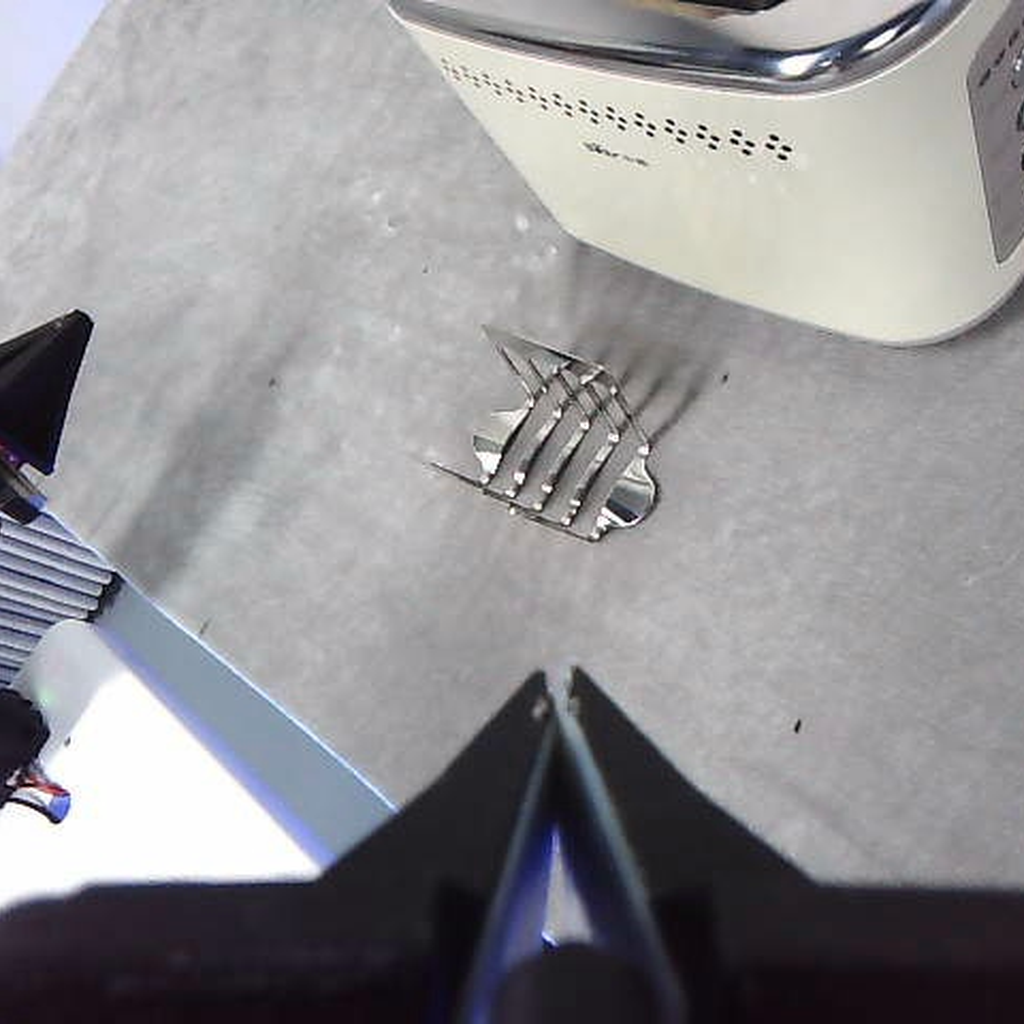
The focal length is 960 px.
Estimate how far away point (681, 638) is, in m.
0.421
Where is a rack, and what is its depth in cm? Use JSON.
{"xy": [562, 438], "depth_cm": 48.4}
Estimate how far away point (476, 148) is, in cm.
58.9
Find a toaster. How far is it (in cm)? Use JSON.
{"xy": [798, 150], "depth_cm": 30.3}
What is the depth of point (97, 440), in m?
0.666
